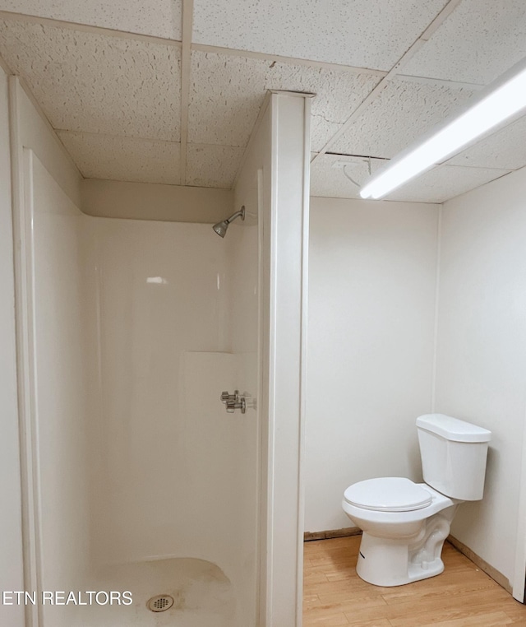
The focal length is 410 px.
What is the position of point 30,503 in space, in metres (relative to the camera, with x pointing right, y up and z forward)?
(-0.79, -0.65, 1.38)

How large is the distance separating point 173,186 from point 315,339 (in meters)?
1.29

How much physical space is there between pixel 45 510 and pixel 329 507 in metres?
1.76

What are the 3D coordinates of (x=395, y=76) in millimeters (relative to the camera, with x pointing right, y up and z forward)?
(417, 742, 1273)

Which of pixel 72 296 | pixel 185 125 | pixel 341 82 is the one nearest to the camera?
pixel 341 82

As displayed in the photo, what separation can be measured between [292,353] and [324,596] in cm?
155

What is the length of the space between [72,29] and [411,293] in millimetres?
2311

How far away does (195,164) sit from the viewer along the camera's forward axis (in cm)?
206

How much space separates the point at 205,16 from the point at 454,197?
2.11 m

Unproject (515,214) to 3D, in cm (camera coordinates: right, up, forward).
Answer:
(135, 53, 217)

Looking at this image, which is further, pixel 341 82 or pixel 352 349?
pixel 352 349

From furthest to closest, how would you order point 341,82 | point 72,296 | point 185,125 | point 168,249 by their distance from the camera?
point 168,249 > point 72,296 > point 185,125 > point 341,82

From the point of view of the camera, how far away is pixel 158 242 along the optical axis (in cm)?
241

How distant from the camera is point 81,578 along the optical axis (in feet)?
6.86

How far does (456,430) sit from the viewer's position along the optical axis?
2.27 meters

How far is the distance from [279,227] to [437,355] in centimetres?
189

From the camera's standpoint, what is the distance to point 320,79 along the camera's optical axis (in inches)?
50.8

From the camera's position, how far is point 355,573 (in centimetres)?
230

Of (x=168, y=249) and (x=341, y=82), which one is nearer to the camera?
(x=341, y=82)

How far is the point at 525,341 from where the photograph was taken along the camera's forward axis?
2.09m

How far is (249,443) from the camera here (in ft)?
5.78

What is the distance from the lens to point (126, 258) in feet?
7.77

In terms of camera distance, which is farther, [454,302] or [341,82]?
[454,302]
